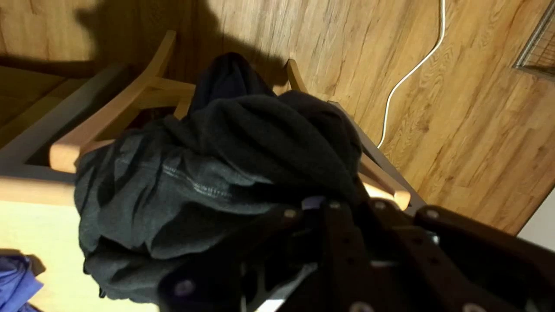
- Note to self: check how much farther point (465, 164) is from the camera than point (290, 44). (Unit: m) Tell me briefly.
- Subtracting the depth of point (290, 44) from that of point (465, 164) gives 0.44 m.
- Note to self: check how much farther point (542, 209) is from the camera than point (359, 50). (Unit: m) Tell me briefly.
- Subtracting the depth of point (359, 50) from that of point (542, 209) gives 0.58 m.
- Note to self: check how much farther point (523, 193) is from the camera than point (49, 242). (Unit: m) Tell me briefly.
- Subtracting the depth of point (49, 242) from that of point (523, 193) gives 1.31 m.
